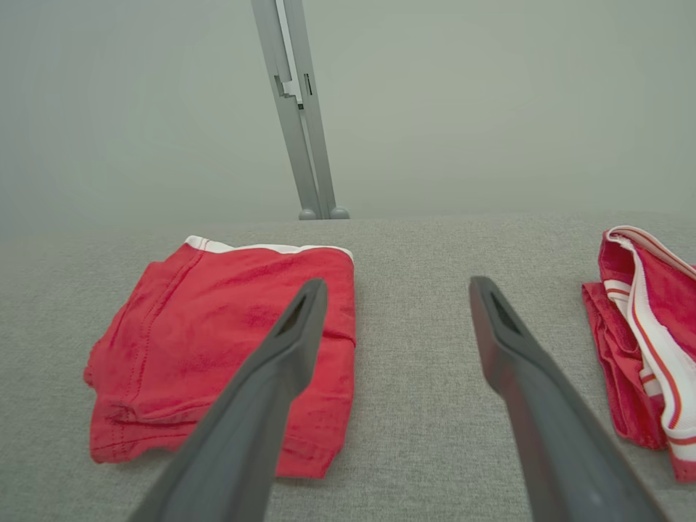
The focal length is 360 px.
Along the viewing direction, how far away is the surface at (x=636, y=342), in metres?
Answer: 0.219 metres
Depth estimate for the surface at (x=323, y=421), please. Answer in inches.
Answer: 7.8 inches
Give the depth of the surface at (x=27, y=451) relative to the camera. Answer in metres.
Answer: 0.243 metres
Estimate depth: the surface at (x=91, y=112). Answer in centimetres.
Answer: 75.3 centimetres
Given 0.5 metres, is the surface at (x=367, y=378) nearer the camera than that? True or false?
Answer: True
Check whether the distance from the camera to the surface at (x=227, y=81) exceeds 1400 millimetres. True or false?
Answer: False
